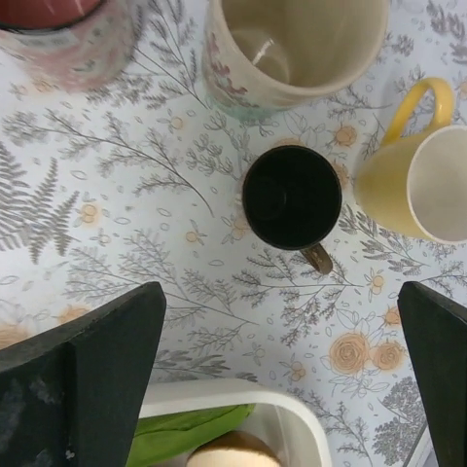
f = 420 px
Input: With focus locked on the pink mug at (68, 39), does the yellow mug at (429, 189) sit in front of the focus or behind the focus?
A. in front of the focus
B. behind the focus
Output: B. behind the focus
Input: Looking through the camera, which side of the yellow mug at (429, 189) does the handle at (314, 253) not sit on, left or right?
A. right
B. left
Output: A. right
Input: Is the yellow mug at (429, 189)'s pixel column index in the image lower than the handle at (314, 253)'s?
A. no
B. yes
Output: A. no
